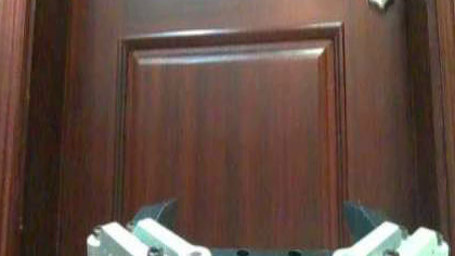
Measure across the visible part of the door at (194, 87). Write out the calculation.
Real size ≈ 66.7 cm
Edge pixels: (65, 87), (407, 87)
Size in pixels = 407 - 65 = 342 px
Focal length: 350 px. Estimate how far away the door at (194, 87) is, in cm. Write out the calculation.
Distance = focal length · real size / size in pixels = 350 · 66.7 / 342 = 68.3 cm
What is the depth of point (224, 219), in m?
0.66
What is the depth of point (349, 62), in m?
0.65
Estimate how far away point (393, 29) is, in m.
0.64
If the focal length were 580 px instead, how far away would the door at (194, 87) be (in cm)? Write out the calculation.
Distance = focal length · real size / size in pixels = 580 · 66.7 / 342 = 113.1 cm
